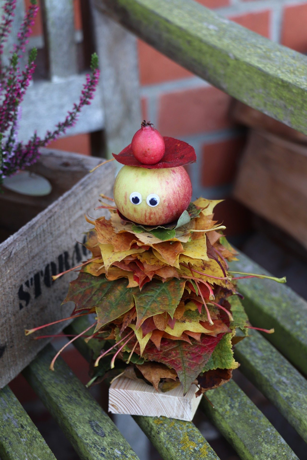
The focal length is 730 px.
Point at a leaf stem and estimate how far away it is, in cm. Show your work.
Pixel: (53, 322)
Endpoints: (25, 332), (89, 313)
Apparent span = sqrt((89 - 25)**2 + (332 - 313)**2) = 67 px
Actual span ~ 6.7 cm
Distance = focal length * actual span / apparent span = 730 * 6.7 / 67 = 73.0 cm
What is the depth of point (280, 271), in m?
1.378
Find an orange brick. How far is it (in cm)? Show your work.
Pixel: (193, 111)
Endpoints: (158, 117), (229, 105)
Apparent span = sqrt((229 - 158)**2 + (117 - 105)**2) = 72 px
Actual span ~ 13.6 cm
Distance = focal length * actual span / apparent span = 730 * 13.6 / 72 = 137.9 cm
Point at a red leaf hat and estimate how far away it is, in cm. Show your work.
Pixel: (168, 158)
Endpoints: (115, 158), (194, 152)
Apparent span = sqrt((194 - 115)**2 + (158 - 152)**2) = 79 px
Actual span ~ 7.7 cm
Distance = focal length * actual span / apparent span = 730 * 7.7 / 79 = 71.2 cm
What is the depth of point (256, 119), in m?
1.298
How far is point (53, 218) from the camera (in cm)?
81.5
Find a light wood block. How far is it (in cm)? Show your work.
Pixel: (151, 399)
Endpoints: (108, 394), (198, 406)
Apparent span = sqrt((198 - 108)**2 + (406 - 394)**2) = 91 px
Actual span ~ 9.4 cm
Distance = focal length * actual span / apparent span = 730 * 9.4 / 91 = 75.4 cm
